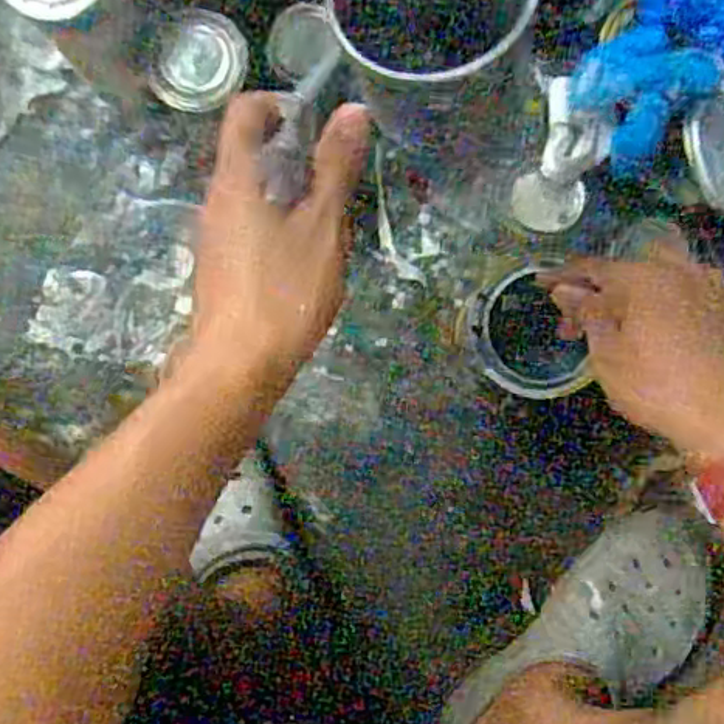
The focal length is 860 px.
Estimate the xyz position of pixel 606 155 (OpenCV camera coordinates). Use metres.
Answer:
(0.191, -0.160, 0.676)

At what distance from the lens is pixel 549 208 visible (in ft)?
2.316

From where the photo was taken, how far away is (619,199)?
684 mm

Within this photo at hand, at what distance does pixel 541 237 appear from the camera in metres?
0.715

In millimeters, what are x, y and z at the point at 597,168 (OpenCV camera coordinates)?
(186, -152, 682)

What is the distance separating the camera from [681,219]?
663 mm

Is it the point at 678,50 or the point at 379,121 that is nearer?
the point at 678,50

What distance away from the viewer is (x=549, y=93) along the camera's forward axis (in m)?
0.679

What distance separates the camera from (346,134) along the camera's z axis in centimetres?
73.7

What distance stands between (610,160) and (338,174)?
0.225m

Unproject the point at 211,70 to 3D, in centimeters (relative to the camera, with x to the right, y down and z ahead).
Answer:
(-10.9, -21.2, 64.3)

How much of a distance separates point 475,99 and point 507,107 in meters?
0.027

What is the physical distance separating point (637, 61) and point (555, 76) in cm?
6.1

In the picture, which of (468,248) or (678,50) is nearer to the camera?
(678,50)

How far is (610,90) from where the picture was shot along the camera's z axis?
66.0 centimetres

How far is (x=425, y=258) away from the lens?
753mm

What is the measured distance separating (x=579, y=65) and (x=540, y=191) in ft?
0.322

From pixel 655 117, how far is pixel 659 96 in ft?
0.048

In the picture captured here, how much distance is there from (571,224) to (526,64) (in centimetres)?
12.9

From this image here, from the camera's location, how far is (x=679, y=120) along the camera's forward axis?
65.4 cm

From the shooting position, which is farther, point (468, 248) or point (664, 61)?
point (468, 248)
